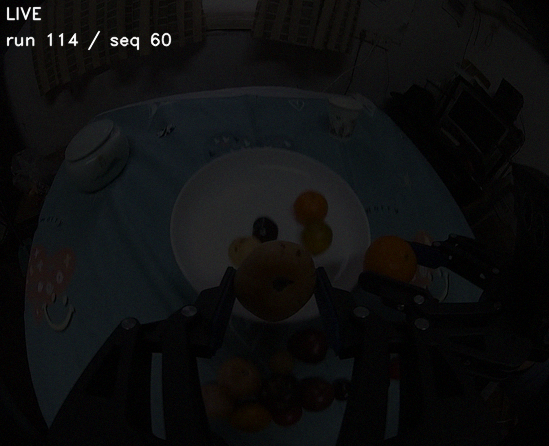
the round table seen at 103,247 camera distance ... 8.7 inches
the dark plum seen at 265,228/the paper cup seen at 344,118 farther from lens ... the paper cup
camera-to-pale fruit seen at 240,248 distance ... 8.6 inches
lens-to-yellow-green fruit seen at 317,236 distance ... 9.5 inches
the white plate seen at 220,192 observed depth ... 11.6 inches
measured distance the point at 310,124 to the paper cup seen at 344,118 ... 3.4 inches
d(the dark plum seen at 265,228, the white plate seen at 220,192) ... 3.8 inches
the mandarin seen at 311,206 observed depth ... 10.3 inches
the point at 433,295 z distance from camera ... 9.9 inches
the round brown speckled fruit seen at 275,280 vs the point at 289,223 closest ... the round brown speckled fruit seen at 275,280
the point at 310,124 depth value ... 17.1 inches
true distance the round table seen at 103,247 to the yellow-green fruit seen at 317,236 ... 11.5 inches
